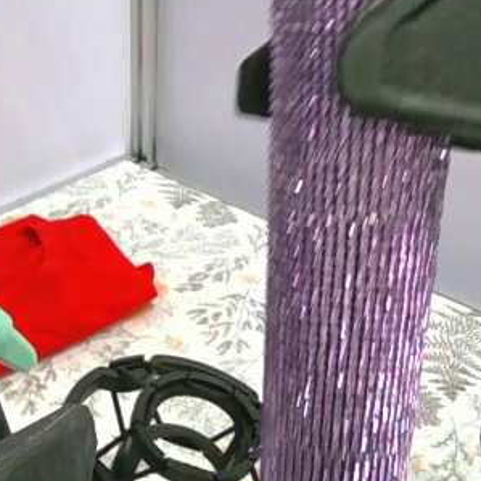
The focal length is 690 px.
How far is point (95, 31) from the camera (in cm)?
84.4
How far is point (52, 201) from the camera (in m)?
0.830
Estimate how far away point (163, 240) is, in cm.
79.4
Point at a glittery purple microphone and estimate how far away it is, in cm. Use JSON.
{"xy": [357, 171], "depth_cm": 13.9}
